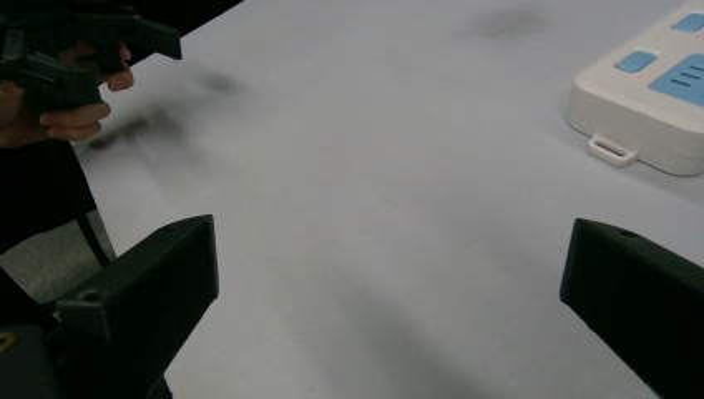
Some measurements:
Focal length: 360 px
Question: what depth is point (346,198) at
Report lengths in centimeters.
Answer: Approximately 22.4 cm.

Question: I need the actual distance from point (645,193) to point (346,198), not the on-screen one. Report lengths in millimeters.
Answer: ~152 mm

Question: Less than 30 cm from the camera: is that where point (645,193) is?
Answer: Yep.

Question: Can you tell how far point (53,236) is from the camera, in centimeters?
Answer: Somewhere near 144.9 cm.

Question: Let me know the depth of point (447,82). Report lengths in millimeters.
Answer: I'd estimate 267 mm.

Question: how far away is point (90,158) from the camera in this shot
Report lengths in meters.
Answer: It's 0.366 m away.

